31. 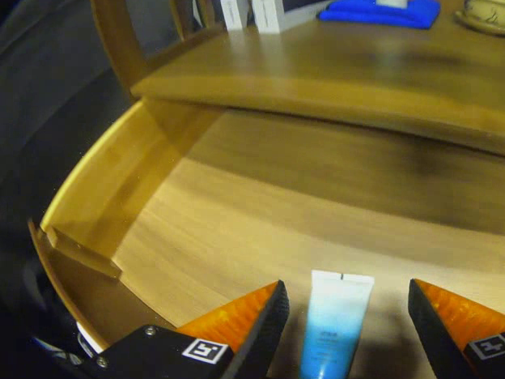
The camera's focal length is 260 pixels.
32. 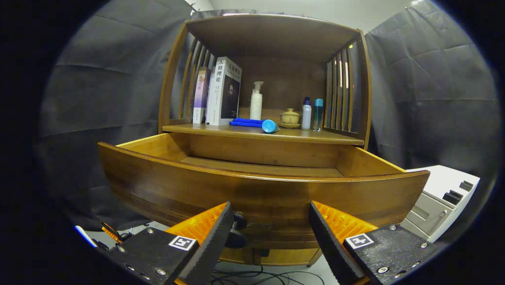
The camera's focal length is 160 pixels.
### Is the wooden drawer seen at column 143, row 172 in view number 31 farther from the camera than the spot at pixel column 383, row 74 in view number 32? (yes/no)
no

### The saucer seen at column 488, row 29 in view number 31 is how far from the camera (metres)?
approx. 0.157 m

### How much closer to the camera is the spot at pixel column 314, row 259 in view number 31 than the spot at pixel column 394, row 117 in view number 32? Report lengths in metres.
0.596 m

